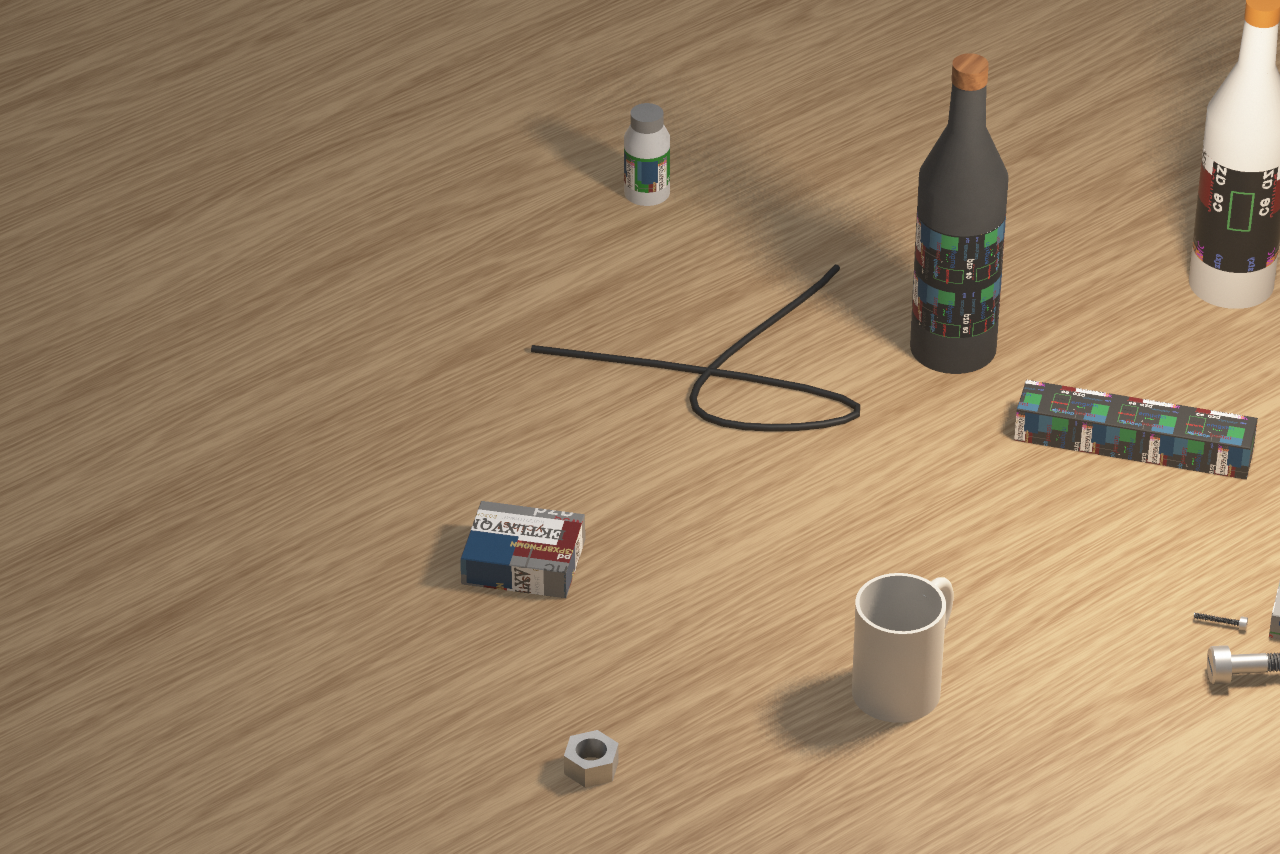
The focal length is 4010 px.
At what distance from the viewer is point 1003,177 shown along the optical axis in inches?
133.56

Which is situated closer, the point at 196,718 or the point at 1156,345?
the point at 196,718

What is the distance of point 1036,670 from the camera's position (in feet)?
10.52

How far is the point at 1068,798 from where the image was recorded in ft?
10.16

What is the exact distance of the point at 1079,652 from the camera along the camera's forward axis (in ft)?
10.57

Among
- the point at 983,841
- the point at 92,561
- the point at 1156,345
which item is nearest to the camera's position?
the point at 983,841

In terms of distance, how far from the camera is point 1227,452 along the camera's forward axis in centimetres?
337.2

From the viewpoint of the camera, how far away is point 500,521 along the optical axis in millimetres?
3303

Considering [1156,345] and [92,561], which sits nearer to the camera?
[92,561]

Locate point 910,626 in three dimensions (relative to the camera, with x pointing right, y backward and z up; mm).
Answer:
(215, -3184, -158)

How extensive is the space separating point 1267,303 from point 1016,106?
0.36m

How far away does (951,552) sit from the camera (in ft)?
10.88

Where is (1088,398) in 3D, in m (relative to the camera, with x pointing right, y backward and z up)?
(0.382, -3.413, 0.024)

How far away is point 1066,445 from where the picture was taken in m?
3.41

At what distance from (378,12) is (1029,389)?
2.831ft

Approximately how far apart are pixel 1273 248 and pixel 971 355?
0.959 feet

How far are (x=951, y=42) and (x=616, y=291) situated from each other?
1.668ft
